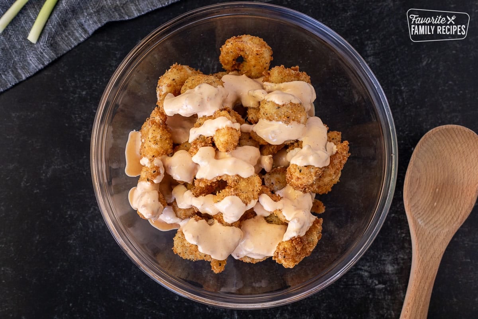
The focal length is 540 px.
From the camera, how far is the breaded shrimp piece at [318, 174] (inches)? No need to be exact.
16 inches, roughly.
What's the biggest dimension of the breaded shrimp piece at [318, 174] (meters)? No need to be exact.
Roughly 0.05 meters.
